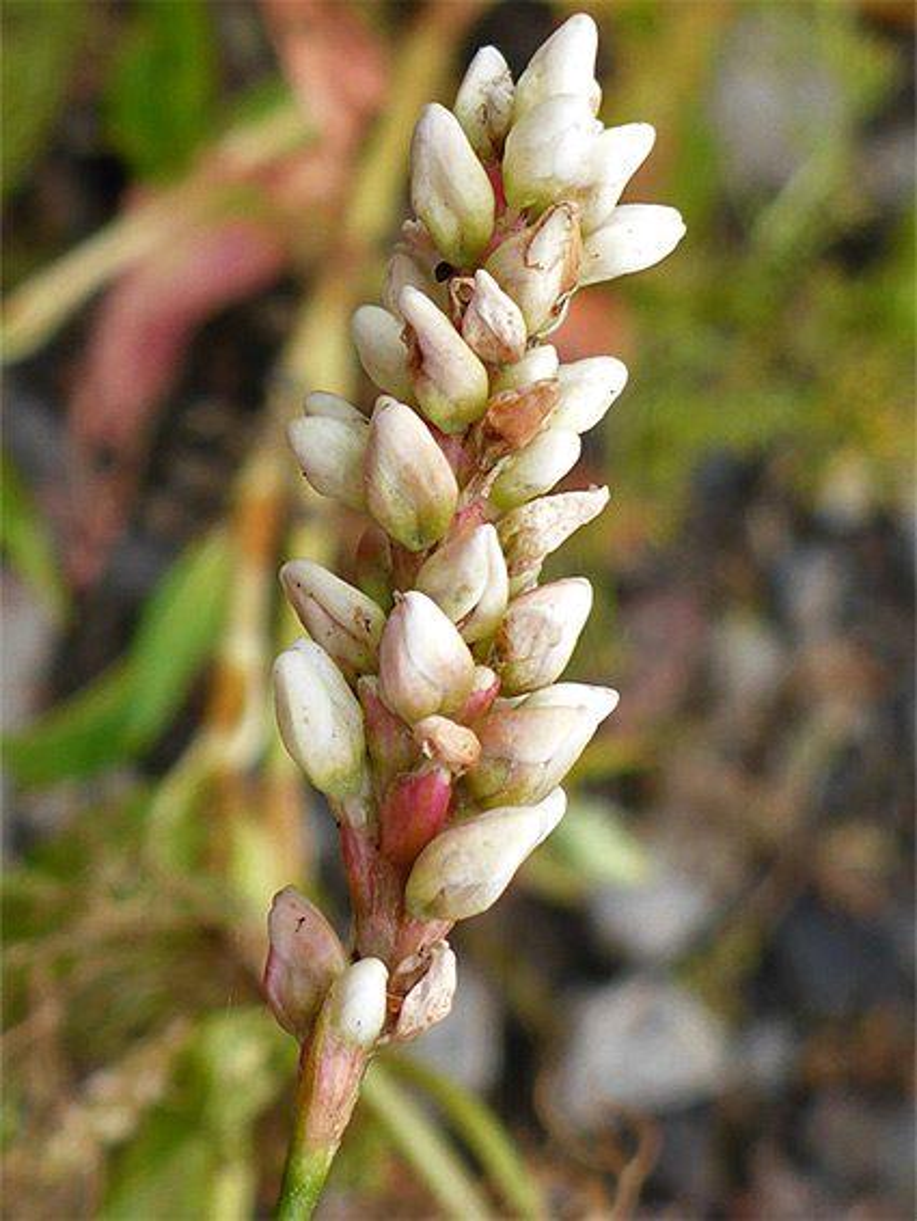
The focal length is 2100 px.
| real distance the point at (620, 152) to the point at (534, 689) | 1 cm |
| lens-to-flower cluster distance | 4 cm |
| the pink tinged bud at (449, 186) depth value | 4 cm |
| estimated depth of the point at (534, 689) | 4 cm |
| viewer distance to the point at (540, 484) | 4 cm |
